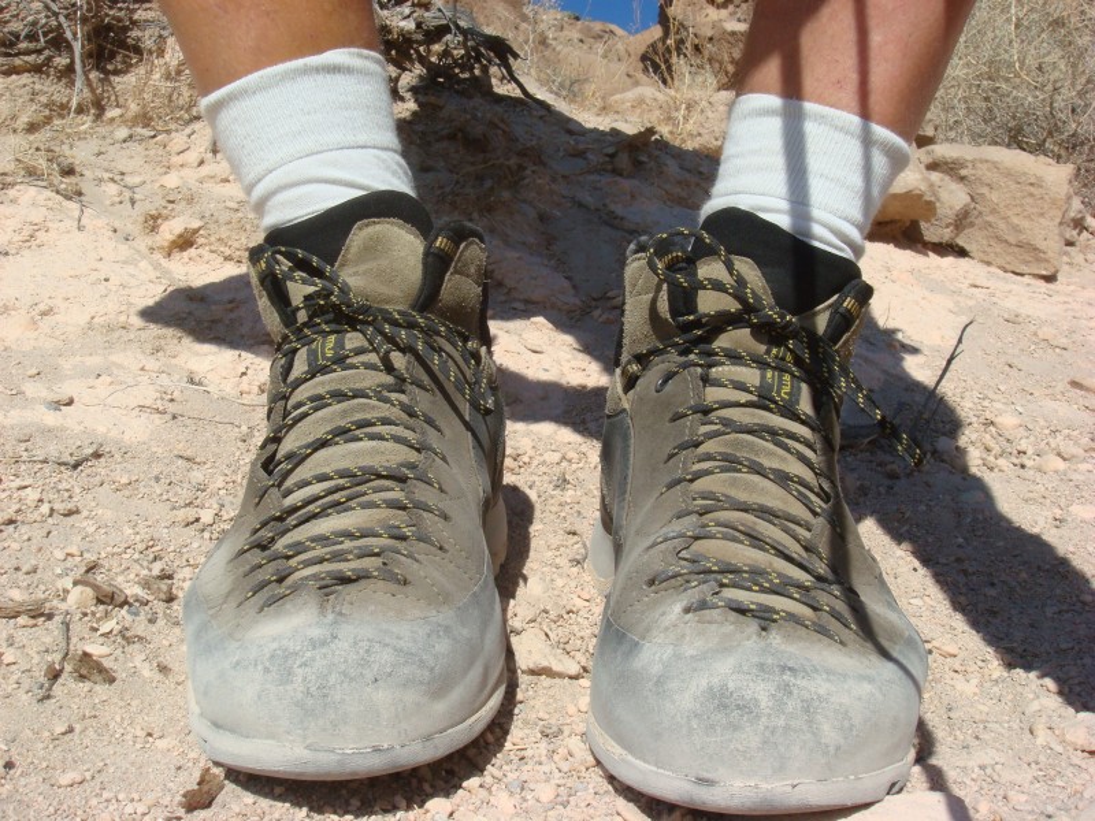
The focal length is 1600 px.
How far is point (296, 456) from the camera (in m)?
0.67
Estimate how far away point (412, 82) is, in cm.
124.7
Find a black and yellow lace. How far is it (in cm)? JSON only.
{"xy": [778, 434], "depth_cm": 66.4}
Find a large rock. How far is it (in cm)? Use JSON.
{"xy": [1002, 205], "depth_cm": 126.6}
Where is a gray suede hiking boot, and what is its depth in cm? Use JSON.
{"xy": [360, 512], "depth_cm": 63.9}
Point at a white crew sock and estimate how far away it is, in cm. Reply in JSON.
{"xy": [311, 133], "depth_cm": 71.1}
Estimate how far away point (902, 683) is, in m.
0.59
